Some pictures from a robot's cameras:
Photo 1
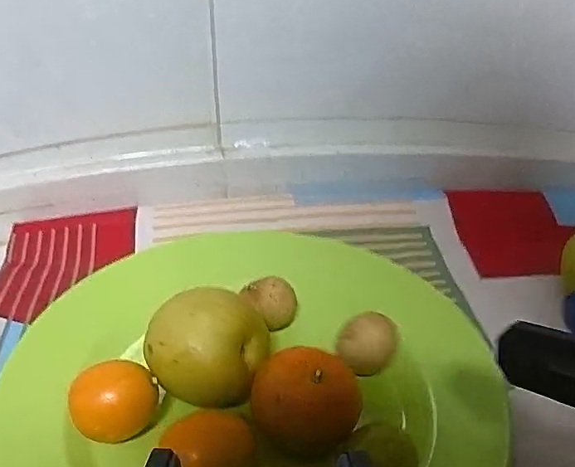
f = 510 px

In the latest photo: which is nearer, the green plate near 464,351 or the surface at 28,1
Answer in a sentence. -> Pretty sure it's the green plate near 464,351.
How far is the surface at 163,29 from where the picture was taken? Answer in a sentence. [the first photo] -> It's 0.29m away.
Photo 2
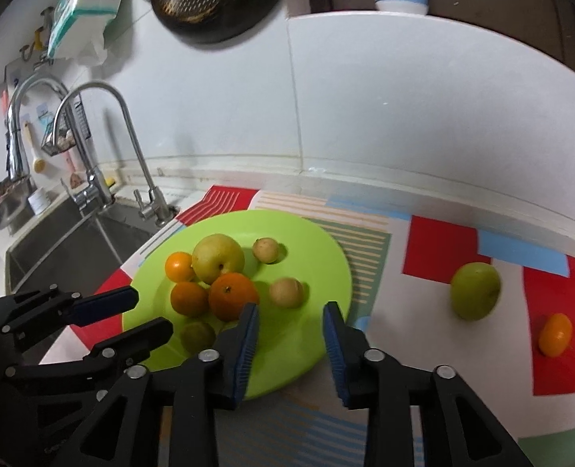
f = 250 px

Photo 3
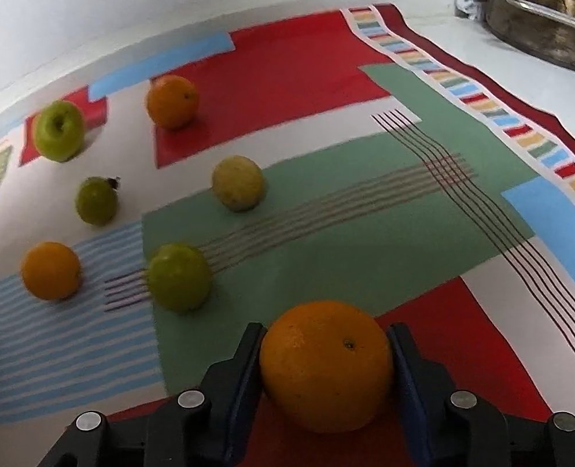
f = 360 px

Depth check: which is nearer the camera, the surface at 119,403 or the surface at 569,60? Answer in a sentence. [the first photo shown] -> The closer one is the surface at 119,403.
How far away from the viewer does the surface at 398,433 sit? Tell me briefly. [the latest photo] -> Looks like 0.11m.
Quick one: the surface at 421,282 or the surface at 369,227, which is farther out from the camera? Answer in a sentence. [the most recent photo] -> The surface at 369,227 is further away.
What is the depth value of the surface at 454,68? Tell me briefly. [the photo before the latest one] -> Roughly 0.16m.
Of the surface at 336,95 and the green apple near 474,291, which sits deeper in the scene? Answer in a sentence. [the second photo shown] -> The surface at 336,95 is the more distant one.
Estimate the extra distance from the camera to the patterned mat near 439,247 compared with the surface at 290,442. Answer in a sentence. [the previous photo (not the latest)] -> The patterned mat near 439,247 is farther by 0.11m.
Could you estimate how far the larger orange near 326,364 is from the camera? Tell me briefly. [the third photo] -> Somewhere near 0.09m.
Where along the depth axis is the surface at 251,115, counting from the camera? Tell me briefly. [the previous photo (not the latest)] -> Depth: 0.31m.
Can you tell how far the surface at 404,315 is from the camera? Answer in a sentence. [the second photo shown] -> I'd estimate 0.18m.
